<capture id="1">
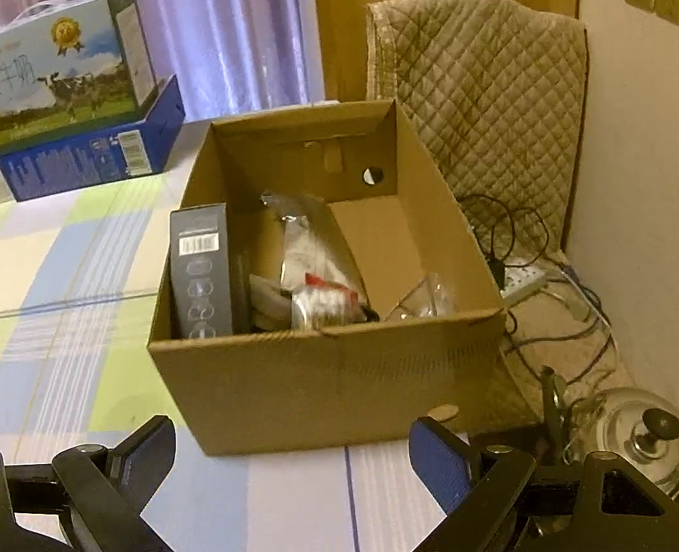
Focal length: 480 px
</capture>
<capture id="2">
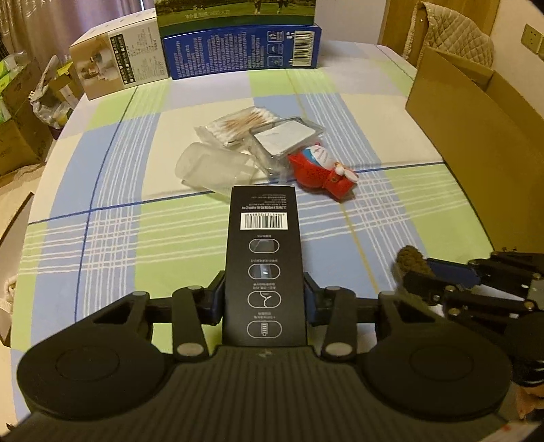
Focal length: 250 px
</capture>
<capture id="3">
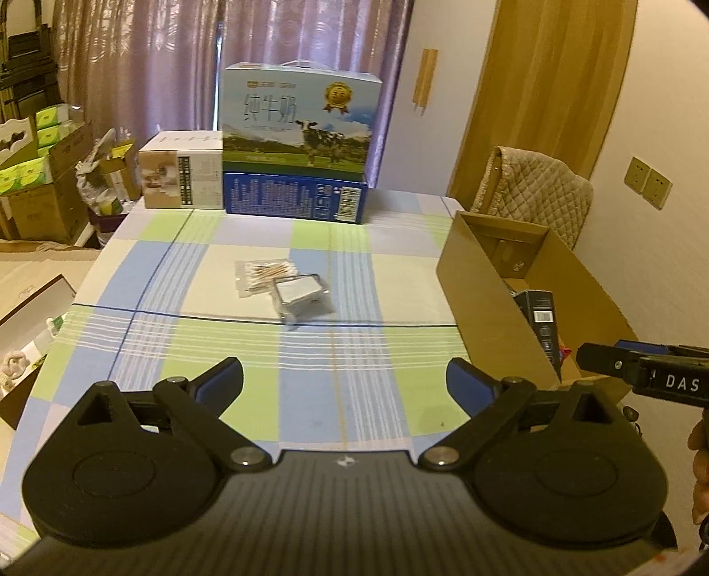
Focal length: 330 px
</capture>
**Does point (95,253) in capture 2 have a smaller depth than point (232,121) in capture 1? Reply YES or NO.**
YES

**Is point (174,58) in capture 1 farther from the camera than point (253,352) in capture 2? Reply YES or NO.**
YES

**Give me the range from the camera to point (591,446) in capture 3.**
5.1 cm

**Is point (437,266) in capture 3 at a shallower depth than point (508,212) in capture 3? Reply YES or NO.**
YES

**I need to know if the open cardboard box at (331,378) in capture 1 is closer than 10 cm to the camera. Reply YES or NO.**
NO

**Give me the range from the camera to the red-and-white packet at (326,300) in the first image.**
35.7 cm

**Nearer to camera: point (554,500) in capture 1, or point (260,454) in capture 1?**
point (554,500) in capture 1

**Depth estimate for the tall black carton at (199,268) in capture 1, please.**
32.1 cm

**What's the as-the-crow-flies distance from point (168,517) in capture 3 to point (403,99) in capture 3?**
149.2 cm

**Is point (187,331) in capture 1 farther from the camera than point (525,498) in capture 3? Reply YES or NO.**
YES

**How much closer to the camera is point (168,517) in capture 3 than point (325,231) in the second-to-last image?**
20.5 cm

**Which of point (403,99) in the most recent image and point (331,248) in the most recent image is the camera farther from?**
point (403,99) in the most recent image

